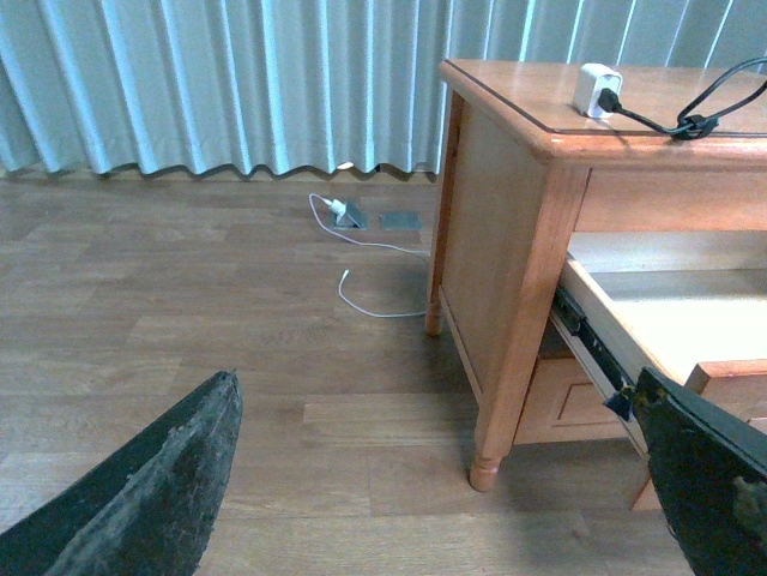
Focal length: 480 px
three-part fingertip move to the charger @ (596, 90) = 17 centimetres right / 2 centimetres up / 36 centimetres forward
